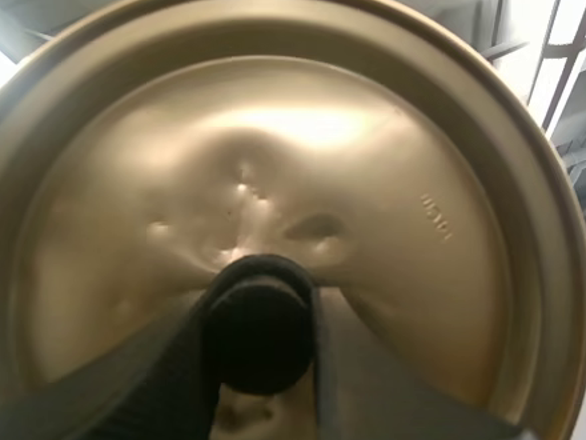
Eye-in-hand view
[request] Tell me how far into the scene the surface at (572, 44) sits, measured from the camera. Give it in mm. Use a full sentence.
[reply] The depth of the surface at (572, 44) is 2219 mm.
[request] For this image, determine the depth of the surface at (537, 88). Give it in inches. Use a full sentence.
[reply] The z-distance from the camera to the surface at (537, 88) is 102 in.
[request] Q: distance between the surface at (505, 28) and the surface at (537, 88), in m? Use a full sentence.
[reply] The surface at (537, 88) lies at a distance from the surface at (505, 28) of about 0.44 m.
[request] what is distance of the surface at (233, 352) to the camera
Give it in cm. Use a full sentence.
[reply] Along the camera's viewing axis, the surface at (233, 352) is 12 cm out.
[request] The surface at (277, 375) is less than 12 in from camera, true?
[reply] Yes.
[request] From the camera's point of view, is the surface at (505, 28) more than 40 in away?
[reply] Yes.
